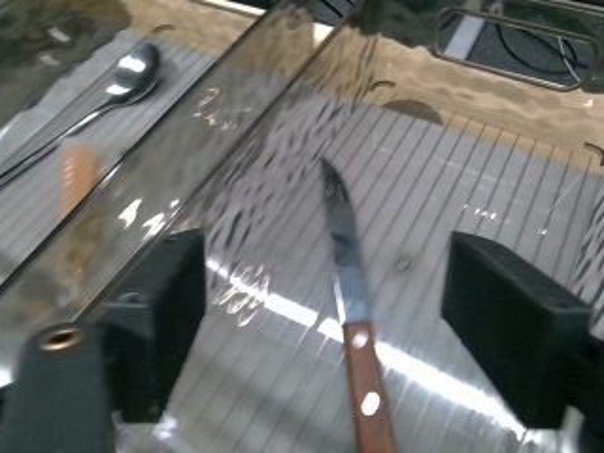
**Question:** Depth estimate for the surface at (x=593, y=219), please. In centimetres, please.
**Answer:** The surface at (x=593, y=219) sits about 21.9 centimetres away.

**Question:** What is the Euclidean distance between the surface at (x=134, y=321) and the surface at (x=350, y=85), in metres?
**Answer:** Looks like 0.216 metres.

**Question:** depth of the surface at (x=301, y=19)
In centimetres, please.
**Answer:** Around 24.3 centimetres.

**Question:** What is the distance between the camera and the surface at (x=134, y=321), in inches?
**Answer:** About 2.7 inches from the camera.

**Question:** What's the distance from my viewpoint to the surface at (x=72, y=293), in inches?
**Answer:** 6.6 inches from the camera.

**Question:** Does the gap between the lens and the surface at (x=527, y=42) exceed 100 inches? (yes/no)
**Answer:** No

